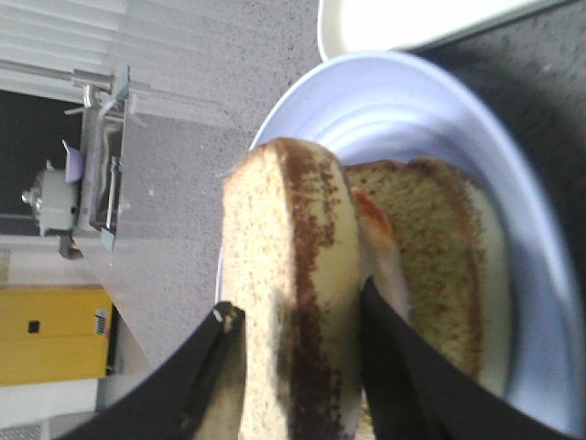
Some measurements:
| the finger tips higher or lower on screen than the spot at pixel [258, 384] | Higher. |
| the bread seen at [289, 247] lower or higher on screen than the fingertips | Higher. |
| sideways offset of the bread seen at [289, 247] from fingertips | Left by 3 millimetres. |
